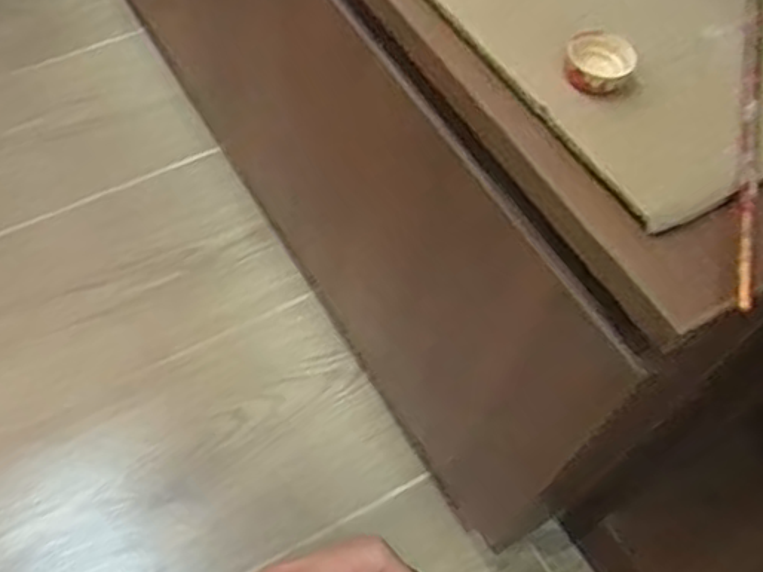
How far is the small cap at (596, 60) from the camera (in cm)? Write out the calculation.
Endpoints: (563, 64), (638, 64)
True size: about 3.4 cm
Apparent size = 638 - 563 = 75 px
Focal length: about 840 px
Distance = focal length * true size / apparent size = 840 * 3.4 / 75 = 38.1 cm
